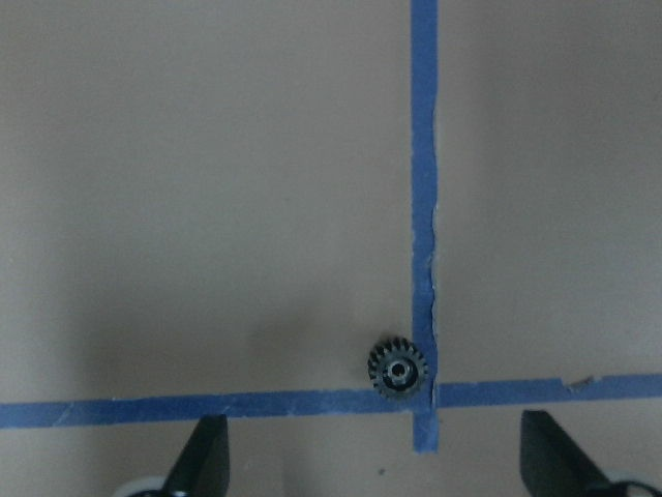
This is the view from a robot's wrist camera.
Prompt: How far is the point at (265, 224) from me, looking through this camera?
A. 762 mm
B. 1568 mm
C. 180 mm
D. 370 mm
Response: C

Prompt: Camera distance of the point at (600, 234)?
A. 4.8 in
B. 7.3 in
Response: B

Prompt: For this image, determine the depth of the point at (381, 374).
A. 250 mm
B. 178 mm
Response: B

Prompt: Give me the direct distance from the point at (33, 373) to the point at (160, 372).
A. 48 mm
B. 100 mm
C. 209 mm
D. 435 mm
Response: A

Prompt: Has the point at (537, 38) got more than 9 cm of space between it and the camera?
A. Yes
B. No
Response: A

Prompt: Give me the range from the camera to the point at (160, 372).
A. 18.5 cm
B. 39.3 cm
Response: A

